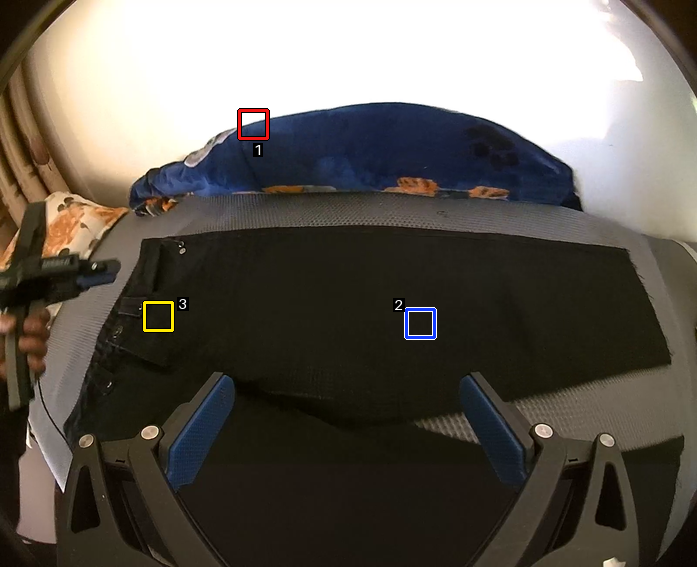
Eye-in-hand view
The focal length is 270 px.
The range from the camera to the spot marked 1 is 329 millimeters.
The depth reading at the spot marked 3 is 267 millimeters.
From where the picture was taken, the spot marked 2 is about 232 millimeters away.
